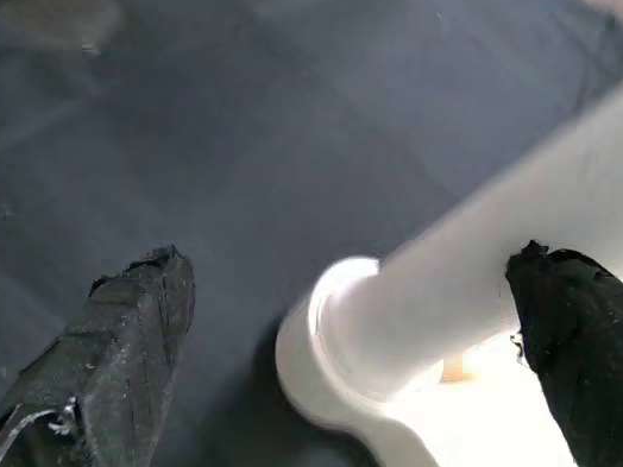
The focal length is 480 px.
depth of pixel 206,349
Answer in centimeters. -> About 17.6 centimeters.
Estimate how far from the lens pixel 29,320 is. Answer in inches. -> Pixel 29,320 sits about 6.2 inches away.
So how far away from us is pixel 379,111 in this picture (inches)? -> Estimated at 11.5 inches.
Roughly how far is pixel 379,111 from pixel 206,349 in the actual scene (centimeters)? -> Estimated: 18.2 centimeters.
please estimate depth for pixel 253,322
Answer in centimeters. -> 19.0 centimeters.
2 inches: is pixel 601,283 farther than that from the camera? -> Yep
